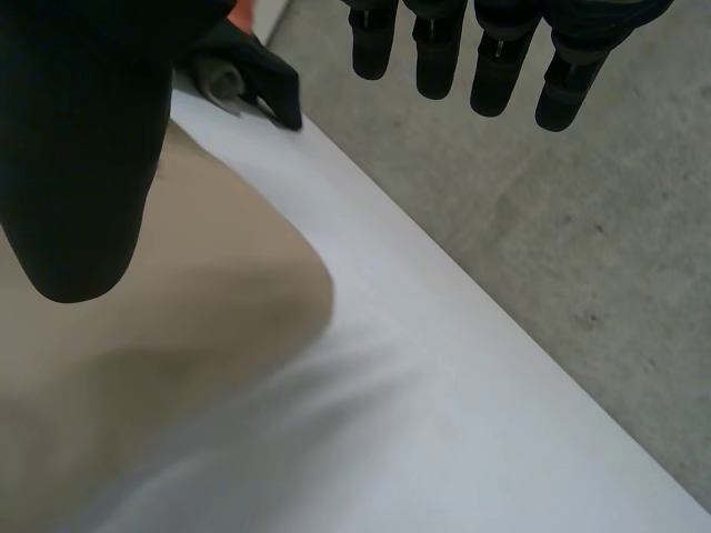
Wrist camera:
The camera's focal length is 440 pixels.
Seen from the camera, pixel x=434, y=234 lies at a depth of 0.697 metres.
The distance between the lens and pixel x=513, y=280 is 0.629 metres.
Between pixel x=194, y=91 and pixel x=431, y=127, the one that lies farther from the camera is pixel x=431, y=127.
In camera coordinates, pixel x=621, y=113 has a depth of 0.548 metres.
The range from the camera to pixel x=299, y=138 is 0.688 metres.
